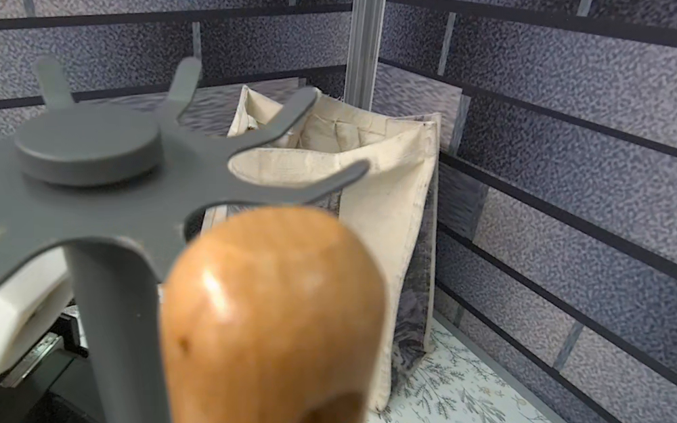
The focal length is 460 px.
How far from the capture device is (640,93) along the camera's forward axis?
0.51 meters

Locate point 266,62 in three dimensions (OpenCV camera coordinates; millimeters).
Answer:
(-118, -210, 730)

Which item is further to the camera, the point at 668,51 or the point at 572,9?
the point at 572,9

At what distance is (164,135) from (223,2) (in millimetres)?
608

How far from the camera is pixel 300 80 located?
77.7 cm

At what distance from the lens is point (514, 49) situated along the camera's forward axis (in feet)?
2.01

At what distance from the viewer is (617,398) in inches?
21.90

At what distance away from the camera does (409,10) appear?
0.74 m

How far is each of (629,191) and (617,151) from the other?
4.0 cm

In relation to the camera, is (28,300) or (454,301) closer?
(28,300)

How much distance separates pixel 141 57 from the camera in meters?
0.62

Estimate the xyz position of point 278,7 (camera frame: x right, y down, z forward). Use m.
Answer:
(-0.095, -0.275, 0.708)

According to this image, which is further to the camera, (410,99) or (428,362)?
(410,99)

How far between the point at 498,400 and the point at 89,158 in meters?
0.61

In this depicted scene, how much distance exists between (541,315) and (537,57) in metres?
0.29

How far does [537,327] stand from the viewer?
626mm

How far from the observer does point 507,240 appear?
0.65 m

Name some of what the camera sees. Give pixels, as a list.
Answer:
- wooden handle [269, 363]
